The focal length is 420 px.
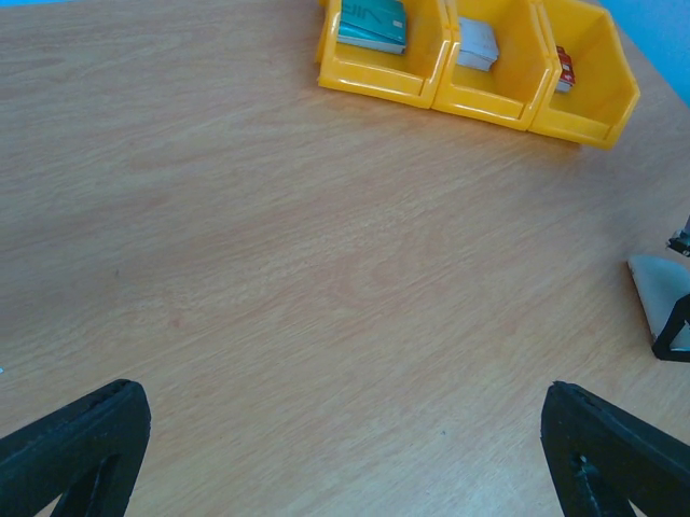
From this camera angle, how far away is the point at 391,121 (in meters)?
0.450

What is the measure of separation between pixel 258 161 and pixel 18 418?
0.841 ft

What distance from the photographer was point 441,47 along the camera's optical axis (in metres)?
0.409

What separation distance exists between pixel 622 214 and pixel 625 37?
37.2 cm

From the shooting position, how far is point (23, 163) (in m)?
0.321

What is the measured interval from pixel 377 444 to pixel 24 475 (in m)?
0.289

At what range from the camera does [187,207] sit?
346 millimetres

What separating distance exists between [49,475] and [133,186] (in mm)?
314

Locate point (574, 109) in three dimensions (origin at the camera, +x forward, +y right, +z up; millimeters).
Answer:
(543, 302, 190)

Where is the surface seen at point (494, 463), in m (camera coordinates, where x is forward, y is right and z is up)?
(0.338, 0.123, -0.168)

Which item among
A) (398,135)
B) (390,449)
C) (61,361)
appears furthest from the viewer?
(398,135)

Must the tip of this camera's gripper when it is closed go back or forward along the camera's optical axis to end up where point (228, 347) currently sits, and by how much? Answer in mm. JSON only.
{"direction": "forward", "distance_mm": 218}

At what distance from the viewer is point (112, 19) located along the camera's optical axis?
1.299 feet

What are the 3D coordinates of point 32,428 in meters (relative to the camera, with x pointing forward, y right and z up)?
(0.069, -0.051, -0.029)

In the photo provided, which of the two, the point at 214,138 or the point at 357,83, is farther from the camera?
the point at 357,83

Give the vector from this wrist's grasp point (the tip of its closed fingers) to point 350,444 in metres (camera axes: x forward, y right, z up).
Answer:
(0.216, 0.006, -0.106)

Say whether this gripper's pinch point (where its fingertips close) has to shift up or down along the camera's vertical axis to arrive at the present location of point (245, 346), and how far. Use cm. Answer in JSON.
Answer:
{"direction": "down", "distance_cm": 3.4}

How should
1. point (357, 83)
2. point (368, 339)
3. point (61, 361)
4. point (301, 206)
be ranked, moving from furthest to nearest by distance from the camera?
point (357, 83) > point (301, 206) > point (368, 339) > point (61, 361)

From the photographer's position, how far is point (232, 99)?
1.314 ft

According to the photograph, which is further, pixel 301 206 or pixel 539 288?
pixel 539 288

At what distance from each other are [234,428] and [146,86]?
0.304 meters

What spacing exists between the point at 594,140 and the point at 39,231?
0.565 m

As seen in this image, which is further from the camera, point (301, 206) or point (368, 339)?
point (301, 206)

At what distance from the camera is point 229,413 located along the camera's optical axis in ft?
0.970

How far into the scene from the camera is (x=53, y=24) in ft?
1.234

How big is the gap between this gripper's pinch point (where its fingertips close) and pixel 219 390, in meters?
0.231

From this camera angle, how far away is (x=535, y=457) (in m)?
0.350
